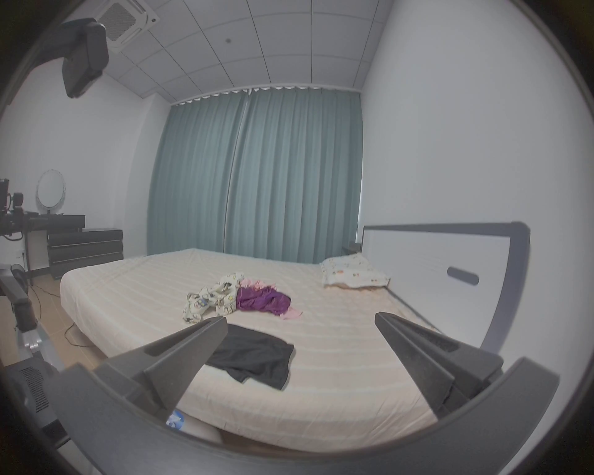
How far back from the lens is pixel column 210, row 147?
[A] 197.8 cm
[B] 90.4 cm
[A] 197.8 cm
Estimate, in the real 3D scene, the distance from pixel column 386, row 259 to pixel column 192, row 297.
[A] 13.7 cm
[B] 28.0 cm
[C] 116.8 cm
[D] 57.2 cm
[C] 116.8 cm
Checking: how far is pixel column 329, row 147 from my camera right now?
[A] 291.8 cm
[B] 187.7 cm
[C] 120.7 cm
[B] 187.7 cm
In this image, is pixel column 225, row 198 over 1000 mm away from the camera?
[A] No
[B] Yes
[B] Yes
